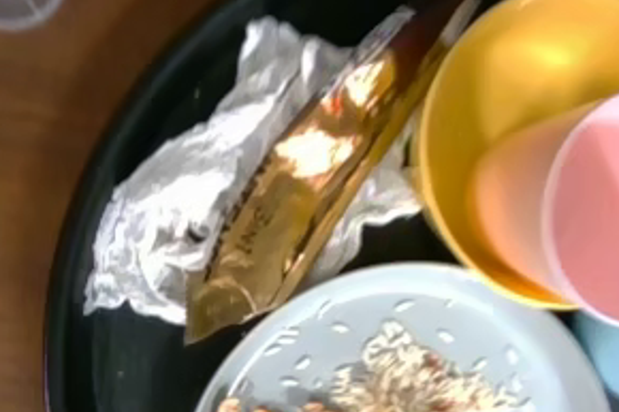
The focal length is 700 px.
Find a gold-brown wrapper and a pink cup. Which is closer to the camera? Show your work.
Gold-brown wrapper: at (338, 137), depth ≈ 26.1 cm
Pink cup: at (617, 188), depth ≈ 23.2 cm
Depths: 23.2 < 26.1
Answer: pink cup
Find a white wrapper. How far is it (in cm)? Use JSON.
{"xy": [171, 201], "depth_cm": 25.7}
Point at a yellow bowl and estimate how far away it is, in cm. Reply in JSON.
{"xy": [575, 41], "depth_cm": 28.3}
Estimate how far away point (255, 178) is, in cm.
25.6
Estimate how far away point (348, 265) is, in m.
0.29
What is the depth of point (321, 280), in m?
0.28
